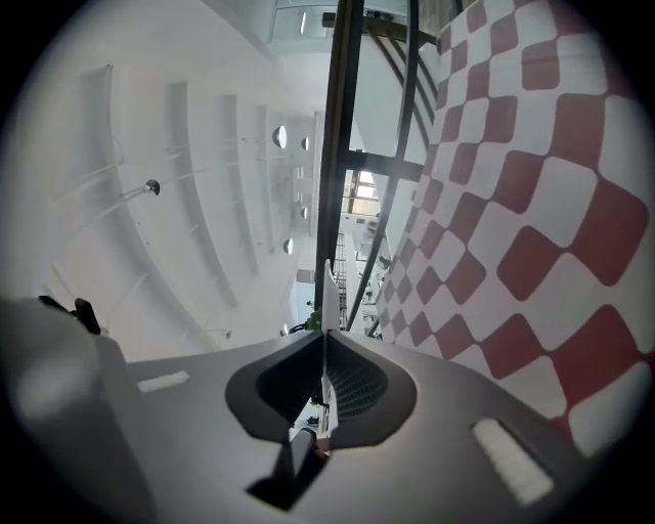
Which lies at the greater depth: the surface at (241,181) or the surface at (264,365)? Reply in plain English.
The farther one is the surface at (241,181).

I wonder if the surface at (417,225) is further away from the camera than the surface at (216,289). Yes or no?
No.

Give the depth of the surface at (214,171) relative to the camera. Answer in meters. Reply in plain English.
Maybe 2.84 m.

